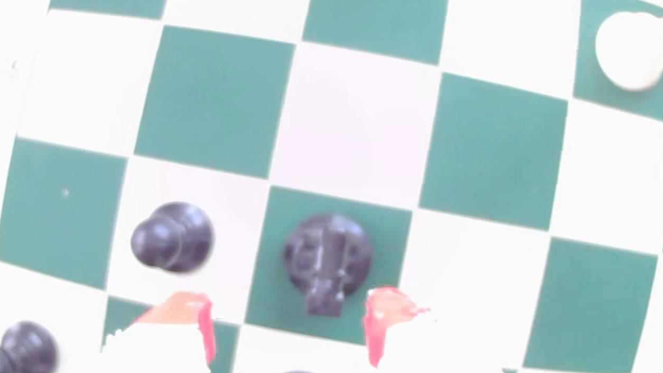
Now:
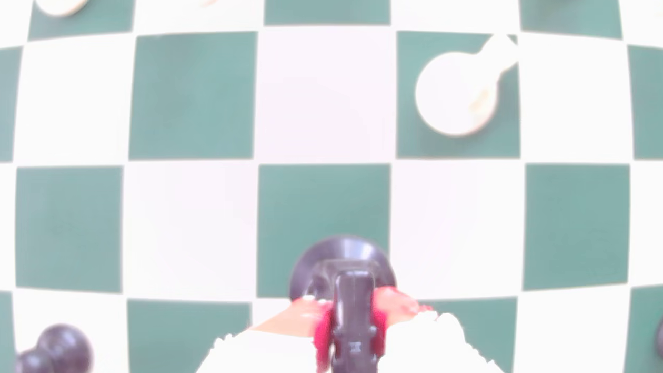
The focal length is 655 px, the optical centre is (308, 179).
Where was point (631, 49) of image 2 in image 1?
out of view
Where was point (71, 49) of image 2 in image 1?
out of view
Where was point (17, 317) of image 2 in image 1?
[126, 189]
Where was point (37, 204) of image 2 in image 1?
[181, 68]
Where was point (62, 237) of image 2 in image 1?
[205, 109]
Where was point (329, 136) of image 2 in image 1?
[513, 60]
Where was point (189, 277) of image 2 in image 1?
[345, 176]
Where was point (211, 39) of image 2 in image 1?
out of view
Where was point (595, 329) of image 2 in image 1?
out of view
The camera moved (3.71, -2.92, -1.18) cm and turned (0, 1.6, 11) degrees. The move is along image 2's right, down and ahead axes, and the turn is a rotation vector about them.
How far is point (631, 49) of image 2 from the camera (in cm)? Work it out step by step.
Same point in image 1: out of view, so can't triangulate
Depth by eye ≈ 17.6 cm
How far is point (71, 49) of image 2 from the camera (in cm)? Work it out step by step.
Same point in image 1: out of view, so can't triangulate
Depth by eye ≈ 17.9 cm
